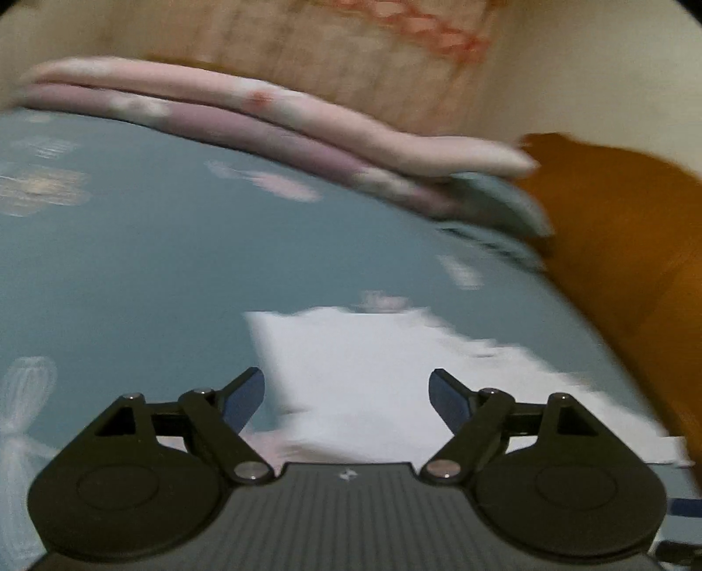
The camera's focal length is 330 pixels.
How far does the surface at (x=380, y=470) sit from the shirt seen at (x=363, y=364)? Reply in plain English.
Close to 8.9 inches.
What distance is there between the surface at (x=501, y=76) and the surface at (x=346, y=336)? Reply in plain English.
approx 100.4 inches
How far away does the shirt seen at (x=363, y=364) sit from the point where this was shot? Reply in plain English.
About 11.2 inches.
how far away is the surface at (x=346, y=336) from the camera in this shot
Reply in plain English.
About 12.1 inches from the camera.
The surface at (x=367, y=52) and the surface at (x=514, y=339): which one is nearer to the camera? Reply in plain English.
The surface at (x=514, y=339), it seems.
